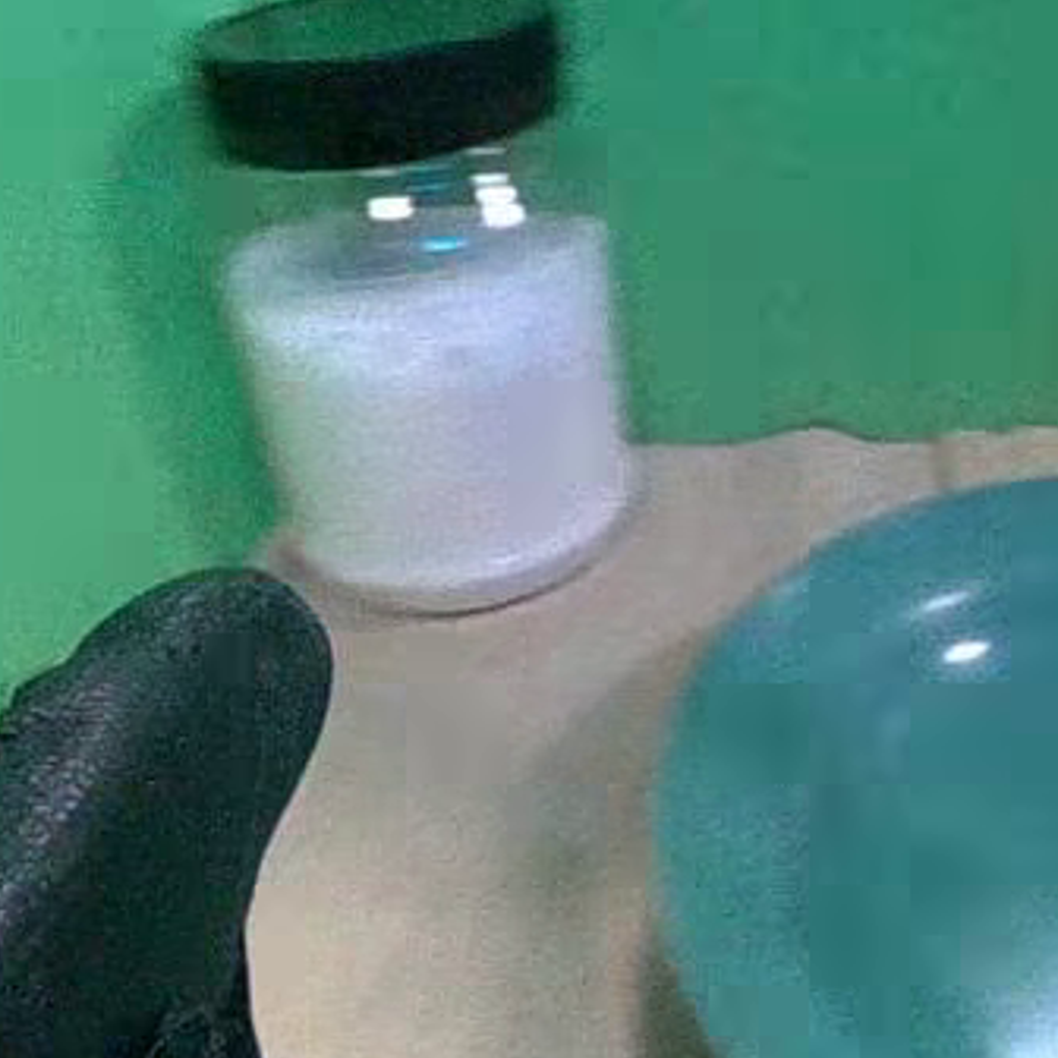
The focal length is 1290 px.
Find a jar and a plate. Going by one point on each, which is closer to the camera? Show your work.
Jar: at (414, 288), depth ≈ 33.2 cm
Plate: at (933, 943), depth ≈ 25.5 cm
Compare the depths: 25.5 < 33.2
Answer: plate
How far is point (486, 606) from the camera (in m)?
0.377
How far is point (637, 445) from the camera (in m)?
0.444
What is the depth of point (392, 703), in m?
0.346
